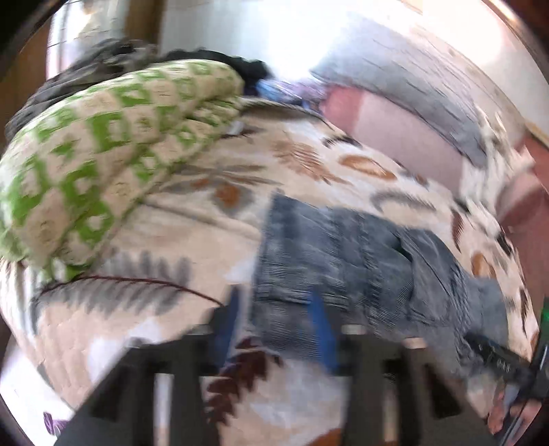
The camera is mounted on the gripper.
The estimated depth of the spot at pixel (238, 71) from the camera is forty-nine centimetres.
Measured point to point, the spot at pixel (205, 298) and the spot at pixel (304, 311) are eight centimetres apart.
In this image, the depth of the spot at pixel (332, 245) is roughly nineteen centimetres.
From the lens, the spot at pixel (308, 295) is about fifteen centimetres away.
